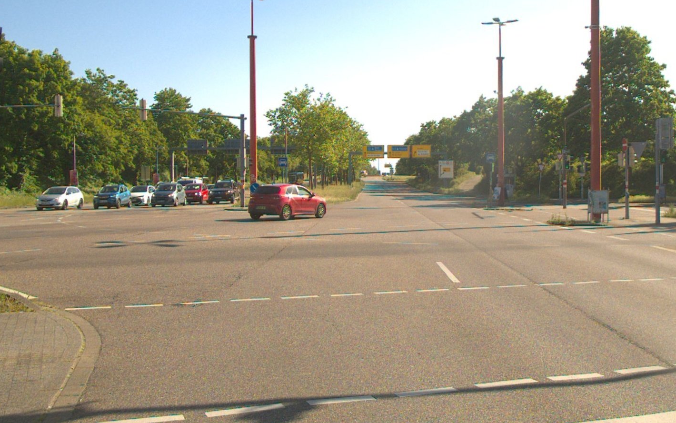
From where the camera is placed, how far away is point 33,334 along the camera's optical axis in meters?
8.31

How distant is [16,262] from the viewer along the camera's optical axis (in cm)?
1532

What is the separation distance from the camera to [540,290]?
447 inches

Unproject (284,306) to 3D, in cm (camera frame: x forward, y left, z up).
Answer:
(999, 68, -116)

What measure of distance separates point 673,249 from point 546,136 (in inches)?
2219

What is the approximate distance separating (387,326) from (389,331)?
0.19 m

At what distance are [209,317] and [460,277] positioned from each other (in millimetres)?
5097

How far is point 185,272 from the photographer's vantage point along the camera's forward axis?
44.4 ft

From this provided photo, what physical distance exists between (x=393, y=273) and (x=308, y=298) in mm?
3218

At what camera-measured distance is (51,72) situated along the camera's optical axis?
64.4 metres

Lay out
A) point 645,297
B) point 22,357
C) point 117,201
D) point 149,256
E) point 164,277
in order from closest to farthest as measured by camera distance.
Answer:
1. point 22,357
2. point 645,297
3. point 164,277
4. point 149,256
5. point 117,201

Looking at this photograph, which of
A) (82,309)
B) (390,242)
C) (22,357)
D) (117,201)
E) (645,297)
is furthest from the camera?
(117,201)

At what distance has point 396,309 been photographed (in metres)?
9.68

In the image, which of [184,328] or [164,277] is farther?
[164,277]

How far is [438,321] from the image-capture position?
8.93 metres

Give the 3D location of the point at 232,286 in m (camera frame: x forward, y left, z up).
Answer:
(11.77, 1.60, -1.08)

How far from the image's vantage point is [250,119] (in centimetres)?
4801

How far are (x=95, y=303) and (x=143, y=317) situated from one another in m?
1.48

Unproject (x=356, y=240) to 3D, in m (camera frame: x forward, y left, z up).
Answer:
(20.66, -0.50, -0.73)

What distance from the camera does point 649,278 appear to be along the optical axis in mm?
12885

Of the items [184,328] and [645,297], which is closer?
[184,328]

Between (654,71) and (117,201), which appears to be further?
(654,71)

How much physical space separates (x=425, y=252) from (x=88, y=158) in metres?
63.4
